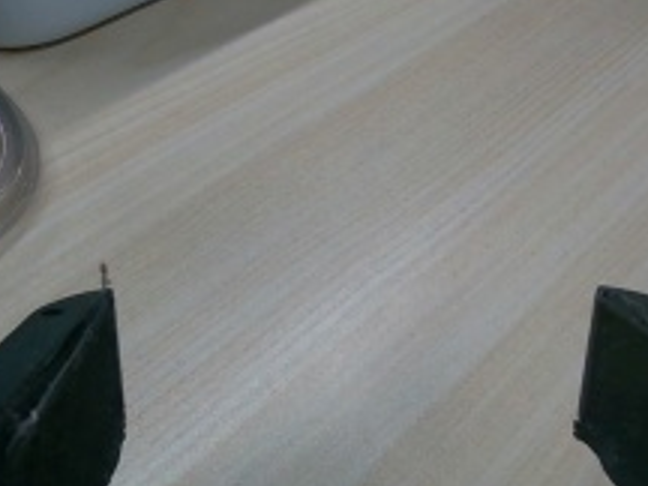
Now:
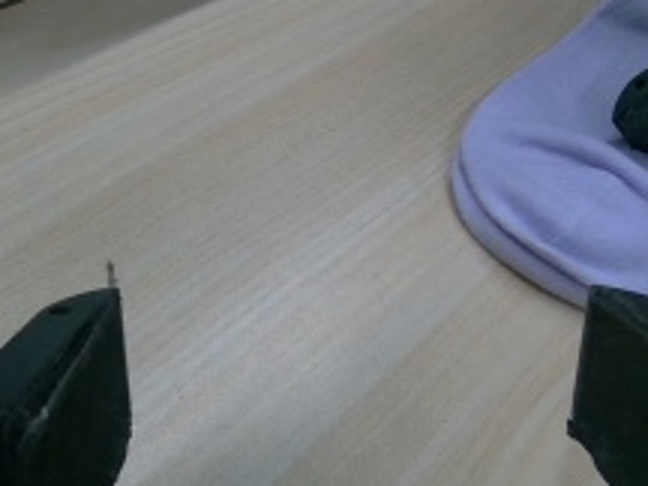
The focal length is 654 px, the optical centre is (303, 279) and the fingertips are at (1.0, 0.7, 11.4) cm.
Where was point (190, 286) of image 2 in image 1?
[276, 287]
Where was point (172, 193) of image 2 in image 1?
[255, 199]
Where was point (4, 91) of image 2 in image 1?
[97, 109]
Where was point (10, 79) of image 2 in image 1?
[102, 97]
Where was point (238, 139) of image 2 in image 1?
[315, 146]
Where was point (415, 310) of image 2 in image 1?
[495, 307]
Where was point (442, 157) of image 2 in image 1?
[516, 157]
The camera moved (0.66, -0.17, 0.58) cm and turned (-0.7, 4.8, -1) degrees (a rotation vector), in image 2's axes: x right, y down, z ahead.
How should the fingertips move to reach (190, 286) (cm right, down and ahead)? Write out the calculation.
Same point in image 1: (276, 287)
Lens distortion: small
With the camera's turn undone = (276, 287) rotated by (0.7, -4.8, 1) degrees = (221, 278)
Shift in x = 221 - 190 = 31 px
Pixels from centre = 221 - 303 = -82 px
Depth = (focal length * move right - pixels from centre * move ahead) / shift = (654 * 0.66 - (-82) * 0.58) / 31 = (431.64 - (-47.56)) / 31 = 479.2 / 31 = 15.5 cm
Right of the camera = (x - centre x) * depth / focal length = (190 - 303) * 15.5 / 654 = -2.7 cm
Down from the camera = (y - centre y) * depth / focal length = (286 - 279) * 15.5 / 654 = 0.2 cm
From the fingertips = (right, down, depth) - fingertips = (-2.7, 0.2, 15.5) - (1.0, 0.7, 11.4) = (-3.7, -0.5, 4.1) cm
Would the fingertips close on that exact spot? no
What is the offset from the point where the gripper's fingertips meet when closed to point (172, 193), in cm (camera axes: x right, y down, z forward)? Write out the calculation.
Same point in image 1: (255, 199)
Lens distortion: small
With the camera's turn undone = (255, 199) rotated by (0.7, -4.8, 1) degrees = (201, 189)
Shift in x = 201 - 172 = 29 px
Pixels from centre = 201 - 303 = -102 px
Depth = (focal length * move right - pixels from centre * move ahead) / shift = (654 * 0.66 - (-102) * 0.58) / 29 = (431.64 - (-59.16)) / 29 = 490.8 / 29 = 16.9 cm
Right of the camera = (x - centre x) * depth / focal length = (172 - 303) * 16.9 / 654 = -3.4 cm
Down from the camera = (y - centre y) * depth / focal length = (193 - 279) * 16.9 / 654 = -2.2 cm
From the fingertips = (right, down, depth) - fingertips = (-3.4, -2.2, 16.9) - (1.0, 0.7, 11.4) = (-4.4, -2.9, 5.5) cm
Would the fingertips close on that exact spot? no
